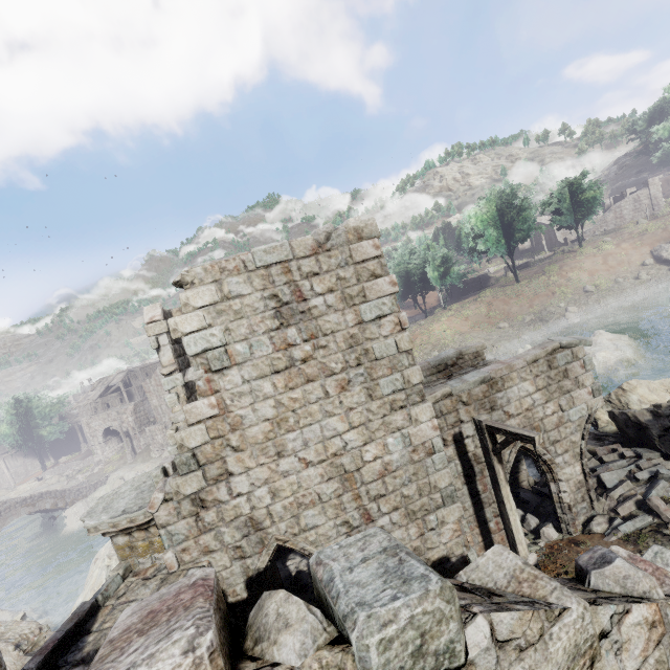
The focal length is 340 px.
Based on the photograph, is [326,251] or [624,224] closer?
[326,251]

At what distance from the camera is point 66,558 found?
91.4ft

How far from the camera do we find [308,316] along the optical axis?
6887 millimetres

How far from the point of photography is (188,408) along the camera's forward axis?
6.32m

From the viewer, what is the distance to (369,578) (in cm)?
226

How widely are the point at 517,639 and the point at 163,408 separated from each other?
1900 inches

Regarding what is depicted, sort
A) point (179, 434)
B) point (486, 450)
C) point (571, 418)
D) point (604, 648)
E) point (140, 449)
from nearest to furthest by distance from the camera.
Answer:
point (604, 648) → point (179, 434) → point (486, 450) → point (571, 418) → point (140, 449)

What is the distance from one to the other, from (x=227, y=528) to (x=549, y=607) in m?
5.78

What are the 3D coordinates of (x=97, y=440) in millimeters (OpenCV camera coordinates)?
(-32316, 14339, 45656)

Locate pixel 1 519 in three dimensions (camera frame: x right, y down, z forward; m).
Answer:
(-29.91, 16.57, 30.05)

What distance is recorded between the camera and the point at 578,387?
9.94 meters

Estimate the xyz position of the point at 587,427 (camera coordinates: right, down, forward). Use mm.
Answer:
(7494, 2746, 9930)

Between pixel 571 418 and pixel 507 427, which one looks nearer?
pixel 507 427

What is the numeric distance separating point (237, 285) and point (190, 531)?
481 cm

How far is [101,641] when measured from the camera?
525 centimetres

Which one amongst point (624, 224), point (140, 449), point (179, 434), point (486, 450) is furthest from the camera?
point (624, 224)

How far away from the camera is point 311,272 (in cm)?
689

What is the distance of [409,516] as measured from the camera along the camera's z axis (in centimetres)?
749

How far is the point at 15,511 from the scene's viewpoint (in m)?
31.1

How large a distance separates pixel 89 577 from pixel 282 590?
25.4m

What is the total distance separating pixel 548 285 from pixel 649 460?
3452 cm

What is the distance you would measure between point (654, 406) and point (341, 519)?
460 inches

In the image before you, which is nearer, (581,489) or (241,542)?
(241,542)
